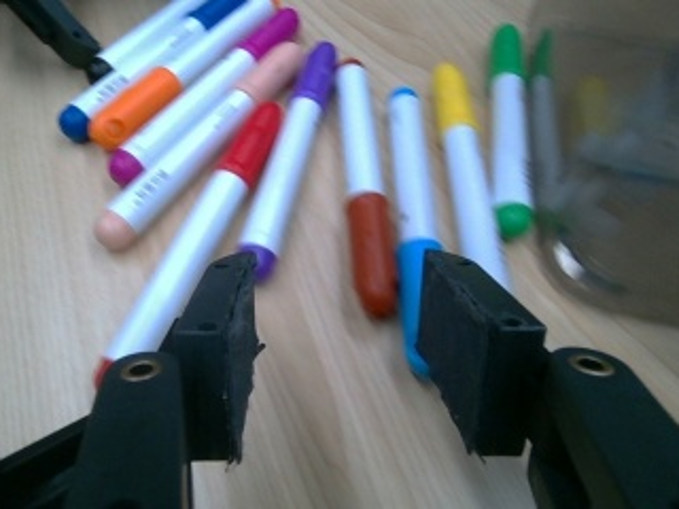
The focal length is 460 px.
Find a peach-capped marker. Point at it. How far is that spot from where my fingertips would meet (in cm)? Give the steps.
Where the fingertips would meet: at (336, 281), depth ≈ 11.2 cm
Peach-capped marker: at (149, 194), depth ≈ 17.6 cm
Ahead = object depth - fingertip depth = 17.6 - 11.2 = 6.4 cm
Right of the fingertips ≈ -6.6 cm
Down from the fingertips ≈ -3.0 cm
Total distance = sqrt(ahead^2 + right^2 + down^2) = sqrt(6.4^2 + (-6.6)^2 + (-3.0)^2) = 9.7 cm
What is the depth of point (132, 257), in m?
0.174
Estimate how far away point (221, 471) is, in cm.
13.5
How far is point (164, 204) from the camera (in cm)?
18.0
